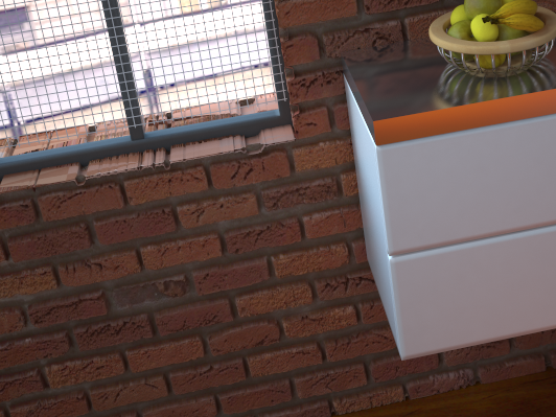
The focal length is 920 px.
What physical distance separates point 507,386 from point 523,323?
20.7 inches

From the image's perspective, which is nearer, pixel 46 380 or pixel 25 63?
pixel 46 380

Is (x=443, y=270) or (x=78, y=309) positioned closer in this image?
(x=443, y=270)

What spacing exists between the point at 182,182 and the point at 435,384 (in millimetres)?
777

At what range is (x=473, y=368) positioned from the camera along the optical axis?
2.20 meters

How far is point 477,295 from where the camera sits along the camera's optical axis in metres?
1.67

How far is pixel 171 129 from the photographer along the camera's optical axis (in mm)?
1945

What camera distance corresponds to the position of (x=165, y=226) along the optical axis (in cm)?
193

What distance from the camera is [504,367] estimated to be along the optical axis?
2197mm

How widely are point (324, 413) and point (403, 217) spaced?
0.77 m

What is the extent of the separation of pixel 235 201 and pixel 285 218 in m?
0.12

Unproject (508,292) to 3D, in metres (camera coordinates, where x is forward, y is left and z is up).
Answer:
(1.68, -0.41, -0.15)

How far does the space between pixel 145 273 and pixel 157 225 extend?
123 mm

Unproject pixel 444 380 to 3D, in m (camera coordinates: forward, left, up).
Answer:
(2.20, -0.38, -0.39)

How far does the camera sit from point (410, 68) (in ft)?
5.43

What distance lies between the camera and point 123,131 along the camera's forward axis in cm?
203

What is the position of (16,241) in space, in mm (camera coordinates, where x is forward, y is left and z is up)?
(1919, 519, -60)

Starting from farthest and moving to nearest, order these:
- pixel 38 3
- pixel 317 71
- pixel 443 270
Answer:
1. pixel 38 3
2. pixel 317 71
3. pixel 443 270

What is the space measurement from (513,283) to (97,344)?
2.93ft

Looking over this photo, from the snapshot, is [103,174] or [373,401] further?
[373,401]

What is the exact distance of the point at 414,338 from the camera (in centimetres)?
170

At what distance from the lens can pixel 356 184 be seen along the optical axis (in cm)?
193

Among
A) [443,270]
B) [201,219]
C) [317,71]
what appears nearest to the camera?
[443,270]
